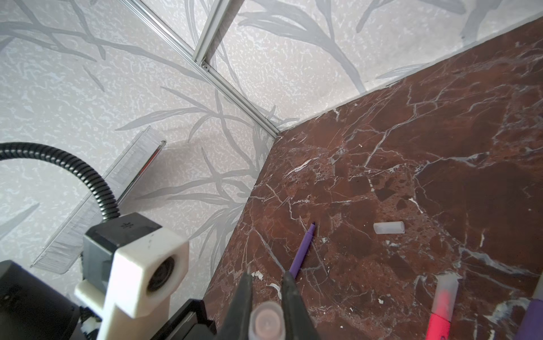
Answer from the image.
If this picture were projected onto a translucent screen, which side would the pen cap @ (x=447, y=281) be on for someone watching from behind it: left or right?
left
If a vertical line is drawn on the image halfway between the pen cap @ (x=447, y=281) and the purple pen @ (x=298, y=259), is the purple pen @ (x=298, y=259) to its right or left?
left
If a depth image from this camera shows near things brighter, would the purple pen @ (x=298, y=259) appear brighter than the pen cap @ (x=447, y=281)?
no
